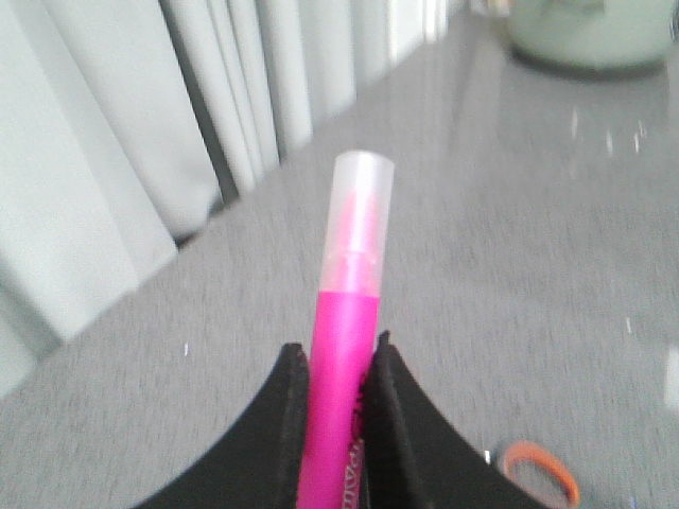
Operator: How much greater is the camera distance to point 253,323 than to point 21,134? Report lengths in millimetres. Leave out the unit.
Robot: 88
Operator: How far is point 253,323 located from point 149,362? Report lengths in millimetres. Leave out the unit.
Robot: 83
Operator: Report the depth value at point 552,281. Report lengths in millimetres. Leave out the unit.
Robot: 444
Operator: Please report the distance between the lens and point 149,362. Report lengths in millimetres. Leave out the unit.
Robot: 405
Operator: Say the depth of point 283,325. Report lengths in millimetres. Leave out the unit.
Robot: 426
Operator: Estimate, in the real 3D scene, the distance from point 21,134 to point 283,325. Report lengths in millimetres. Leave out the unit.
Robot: 228
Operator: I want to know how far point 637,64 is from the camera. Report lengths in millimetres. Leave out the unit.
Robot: 708
